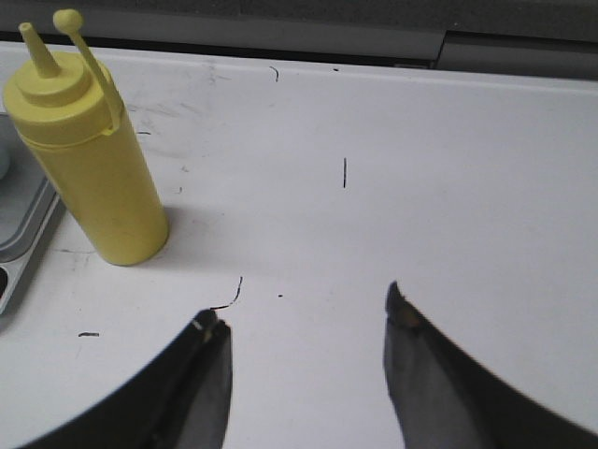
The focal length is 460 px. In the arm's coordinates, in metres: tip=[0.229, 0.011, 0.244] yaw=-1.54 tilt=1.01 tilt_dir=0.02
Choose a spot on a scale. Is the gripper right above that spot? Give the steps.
Scale: at (30, 200)
Where the gripper would land: below the image
Offset right in the image ~ -0.217 m
Offset up in the image ~ 0.192 m
Image right, in the arm's axes = (cos(yaw), sin(yaw)) = (cos(-1.54), sin(-1.54)) = (0.031, -1.000)
Image up, in the arm's axes = (-sin(yaw), cos(yaw)) = (1.000, 0.031)
Move = offset right * image right + offset up * image up = -0.217 * (0.031, -1.000) + 0.192 * (1.000, 0.031) = (0.185, 0.223) m
New position = tip + move = (0.229, 0.011) + (0.185, 0.223) = (0.414, 0.234) m
Length of the move = sqrt(0.185**2 + 0.223**2) = 0.290 m
Lined up (within 0.02 m)? 0.290 >= 0.02, so no
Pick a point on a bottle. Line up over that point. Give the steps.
Bottle: at (63, 102)
Where the gripper would land: below the image
Offset right in the image ~ -0.130 m
Offset up in the image ~ 0.159 m
Image right, in the arm's axes = (cos(yaw), sin(yaw)) = (cos(-1.54), sin(-1.54)) = (0.031, -1.000)
Image up, in the arm's axes = (-sin(yaw), cos(yaw)) = (1.000, 0.031)
Move = offset right * image right + offset up * image up = -0.130 * (0.031, -1.000) + 0.159 * (1.000, 0.031) = (0.155, 0.135) m
New position = tip + move = (0.229, 0.011) + (0.155, 0.135) = (0.384, 0.146) m
Length of the move = sqrt(0.155**2 + 0.135**2) = 0.206 m
Lined up before moving (within 0.02 m)? 0.206 >= 0.02, so no
